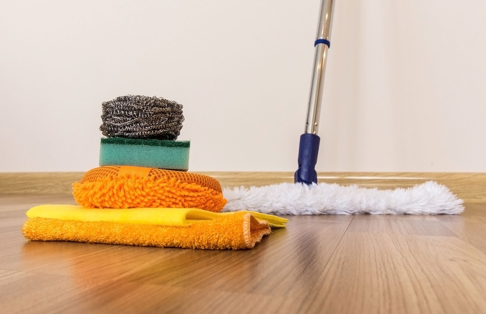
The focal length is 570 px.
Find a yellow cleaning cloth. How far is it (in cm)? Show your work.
Pixel: (141, 215)
Opposite edges: (26, 213), (287, 221)
Size in the image = √((287 - 26)² + (221 - 213)²) = 261 px
Physical size ≈ 24.9 cm
Distance = focal length · physical size / size in the image = 570 · 24.9 / 261 = 54.4 cm
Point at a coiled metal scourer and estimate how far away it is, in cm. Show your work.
Pixel: (141, 118)
Opposite edges: (101, 116), (183, 119)
Size in the image = √((183 - 101)² + (119 - 116)²) = 82 px
Physical size ≈ 8.5 cm
Distance = focal length · physical size / size in the image = 570 · 8.5 / 82 = 59.1 cm
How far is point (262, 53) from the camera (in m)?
1.136
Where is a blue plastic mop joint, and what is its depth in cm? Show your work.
Pixel: (307, 159)
Opposite edges: (305, 183), (310, 133)
Size in the image = √((310 - 305)² + (183 - 133)²) = 50 px
Physical size ≈ 8.1 cm
Distance = focal length · physical size / size in the image = 570 · 8.1 / 50 = 92.3 cm
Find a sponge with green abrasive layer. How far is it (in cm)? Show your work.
Pixel: (145, 153)
Opposite edges: (99, 150), (188, 155)
Size in the image = √((188 - 99)² + (155 - 150)²) = 89 px
Physical size ≈ 9.2 cm
Distance = focal length · physical size / size in the image = 570 · 9.2 / 89 = 58.9 cm
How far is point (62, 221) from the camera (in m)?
0.557
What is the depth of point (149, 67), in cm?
122.3
